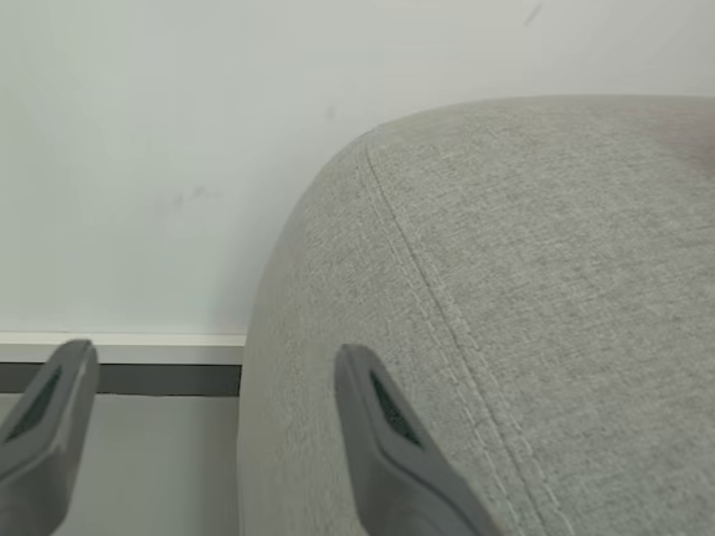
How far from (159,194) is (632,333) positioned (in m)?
0.363

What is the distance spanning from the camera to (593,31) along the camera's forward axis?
0.452 metres

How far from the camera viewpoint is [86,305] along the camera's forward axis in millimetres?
482

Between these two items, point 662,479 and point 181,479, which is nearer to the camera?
point 662,479

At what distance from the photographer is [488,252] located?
19.5 centimetres

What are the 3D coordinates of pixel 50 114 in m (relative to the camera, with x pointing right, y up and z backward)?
(-0.211, 0.109, -0.391)

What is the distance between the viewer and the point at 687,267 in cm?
17.8

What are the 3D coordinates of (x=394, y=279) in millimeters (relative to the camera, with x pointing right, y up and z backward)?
(11, -4, -204)

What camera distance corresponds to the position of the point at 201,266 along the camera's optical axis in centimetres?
48.7

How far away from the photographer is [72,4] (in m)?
0.359

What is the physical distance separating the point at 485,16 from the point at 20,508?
16.79 inches

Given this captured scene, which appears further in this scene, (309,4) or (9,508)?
(309,4)

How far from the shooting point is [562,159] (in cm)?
23.3

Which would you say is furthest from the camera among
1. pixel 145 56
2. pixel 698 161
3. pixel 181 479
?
pixel 181 479

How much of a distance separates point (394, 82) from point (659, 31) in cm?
18.1

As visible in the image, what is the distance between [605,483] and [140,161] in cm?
38.1

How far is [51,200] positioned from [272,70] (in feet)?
0.621

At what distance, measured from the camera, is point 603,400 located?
145mm

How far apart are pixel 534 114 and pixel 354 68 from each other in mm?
182

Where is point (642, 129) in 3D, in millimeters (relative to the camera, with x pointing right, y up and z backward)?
(103, 51, -253)

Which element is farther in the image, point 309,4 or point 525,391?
point 309,4

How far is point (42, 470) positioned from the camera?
72 millimetres

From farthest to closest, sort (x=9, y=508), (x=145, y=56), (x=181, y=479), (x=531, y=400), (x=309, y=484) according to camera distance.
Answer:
(x=181, y=479) → (x=145, y=56) → (x=309, y=484) → (x=531, y=400) → (x=9, y=508)
